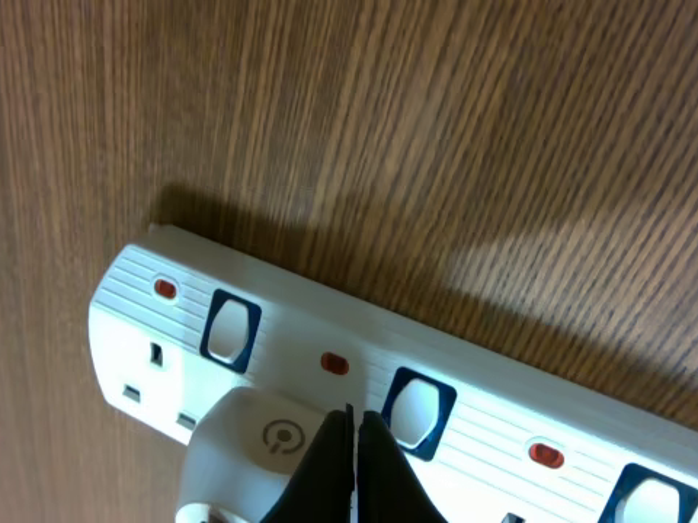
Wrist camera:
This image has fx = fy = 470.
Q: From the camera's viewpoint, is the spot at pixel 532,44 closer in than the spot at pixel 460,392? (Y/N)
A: Y.
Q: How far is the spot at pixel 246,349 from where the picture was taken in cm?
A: 13.1
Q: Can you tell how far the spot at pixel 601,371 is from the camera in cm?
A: 11.7
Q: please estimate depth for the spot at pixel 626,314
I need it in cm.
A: 10.9
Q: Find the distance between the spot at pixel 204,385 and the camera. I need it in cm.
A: 13.9
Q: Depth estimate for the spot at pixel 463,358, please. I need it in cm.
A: 12.0
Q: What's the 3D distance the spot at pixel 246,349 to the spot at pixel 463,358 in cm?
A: 5.8
